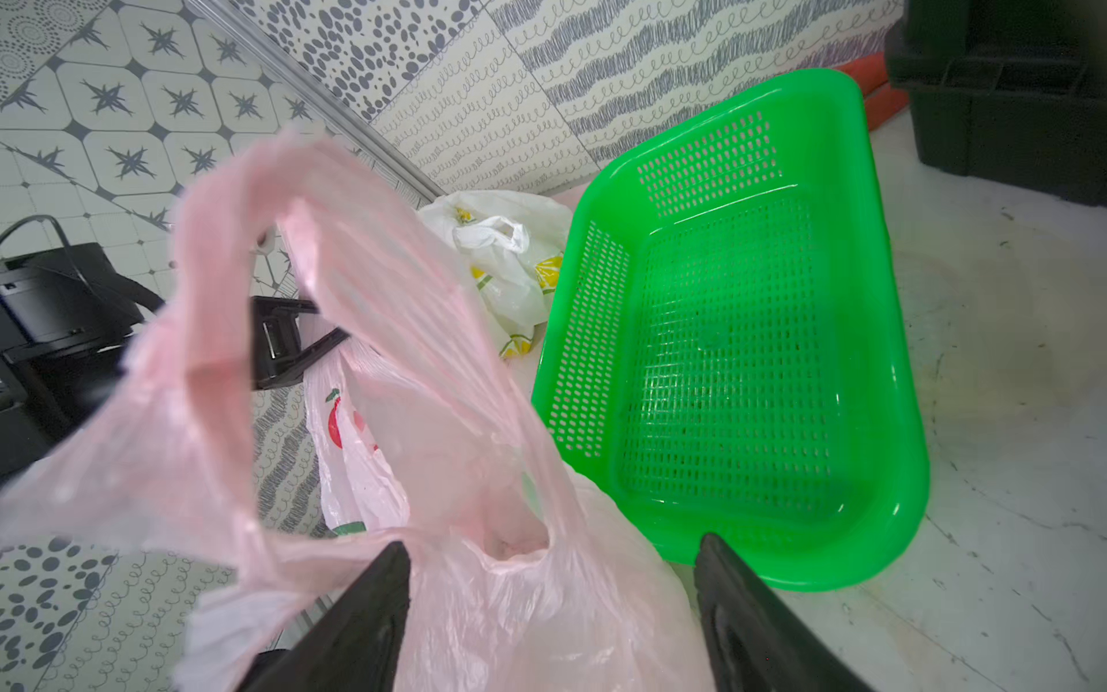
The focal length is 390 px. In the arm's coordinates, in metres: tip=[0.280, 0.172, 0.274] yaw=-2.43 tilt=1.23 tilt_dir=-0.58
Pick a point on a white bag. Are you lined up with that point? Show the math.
White bag: at (505, 229)
Spot straight below the gripper: (790, 631)
Error right in the image ≈ -0.129 m
Error up in the image ≈ 0.320 m
Image right, in the arm's axes = (cos(yaw), sin(yaw)) = (cos(-2.43), sin(-2.43)) = (-0.757, -0.653)
Image up, in the arm's axes = (-sin(yaw), cos(yaw)) = (0.653, -0.757)
Move = error right × image right + error up × image up = -0.129 × (-0.757, -0.653) + 0.320 × (0.653, -0.757) = (0.307, -0.158) m
Goal = tip + move = (0.280, 0.172) + (0.307, -0.158) = (0.587, 0.014) m
Distance to move = √(0.307² + (-0.158)²) = 0.345 m
Lined up (within 0.02 m)? 0.345 ≥ 0.02, so no
